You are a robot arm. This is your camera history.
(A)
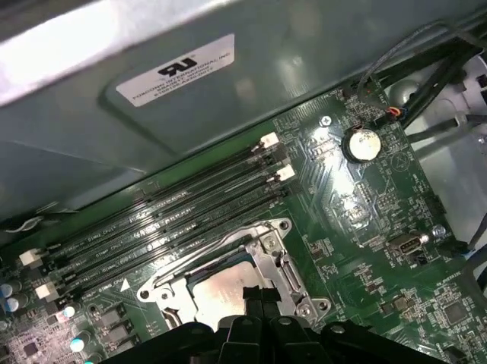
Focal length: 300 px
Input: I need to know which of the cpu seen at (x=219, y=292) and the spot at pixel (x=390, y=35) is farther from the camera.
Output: the cpu seen at (x=219, y=292)
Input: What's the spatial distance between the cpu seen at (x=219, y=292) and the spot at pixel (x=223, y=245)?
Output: 2.7 centimetres
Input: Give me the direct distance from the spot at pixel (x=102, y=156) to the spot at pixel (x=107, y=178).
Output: 5.2 centimetres
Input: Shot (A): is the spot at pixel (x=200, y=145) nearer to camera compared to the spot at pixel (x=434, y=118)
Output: yes
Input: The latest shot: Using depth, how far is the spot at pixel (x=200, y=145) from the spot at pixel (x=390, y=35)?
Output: 11.0 centimetres
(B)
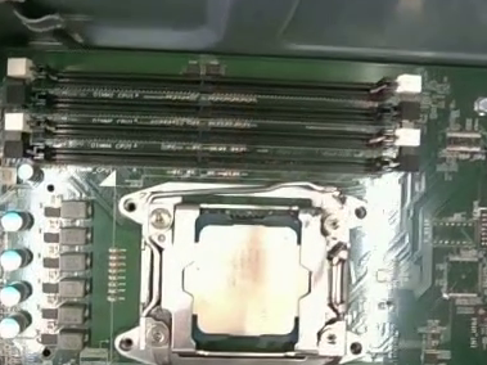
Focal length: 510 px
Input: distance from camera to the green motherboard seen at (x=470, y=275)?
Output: 22.1 centimetres
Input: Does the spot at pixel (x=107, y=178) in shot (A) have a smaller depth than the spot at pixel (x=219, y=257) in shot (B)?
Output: yes
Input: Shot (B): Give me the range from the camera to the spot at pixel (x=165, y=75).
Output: 20.7 centimetres
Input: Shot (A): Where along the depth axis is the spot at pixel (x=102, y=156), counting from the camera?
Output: 11.5 centimetres
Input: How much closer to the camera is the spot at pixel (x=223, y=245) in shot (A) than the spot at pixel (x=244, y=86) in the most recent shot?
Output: 2.9 centimetres
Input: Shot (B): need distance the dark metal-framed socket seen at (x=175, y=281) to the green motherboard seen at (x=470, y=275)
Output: 12.6 centimetres
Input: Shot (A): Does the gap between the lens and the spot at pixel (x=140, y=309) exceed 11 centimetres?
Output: yes
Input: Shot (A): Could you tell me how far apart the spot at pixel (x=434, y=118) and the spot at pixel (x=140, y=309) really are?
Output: 23.6 centimetres
